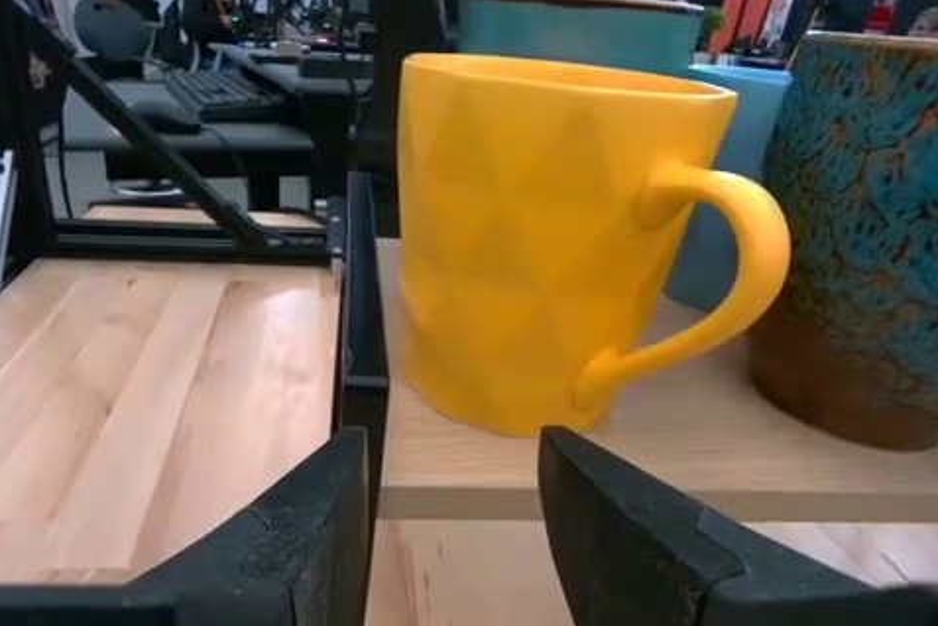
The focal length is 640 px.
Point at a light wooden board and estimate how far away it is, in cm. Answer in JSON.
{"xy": [83, 434], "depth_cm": 41.0}
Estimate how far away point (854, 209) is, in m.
0.167
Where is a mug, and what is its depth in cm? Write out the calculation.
Pixel: (555, 158)
Endpoints: (402, 246), (787, 246)
Apparent size = 787 - 402 = 385 px
Physical size: about 9.4 cm
Distance from the camera = focal length * physical size / apparent size = 640 * 9.4 / 385 = 15.6 cm
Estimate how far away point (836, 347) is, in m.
0.183
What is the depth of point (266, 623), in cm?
4.9
